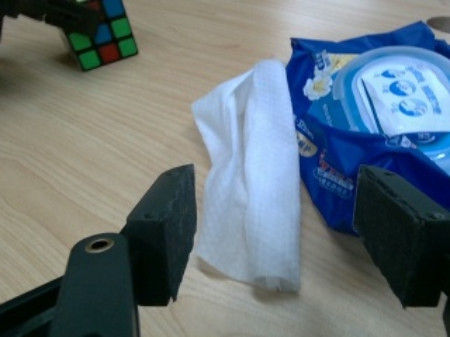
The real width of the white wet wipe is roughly 5.0 cm.
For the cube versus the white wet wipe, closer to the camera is the white wet wipe.
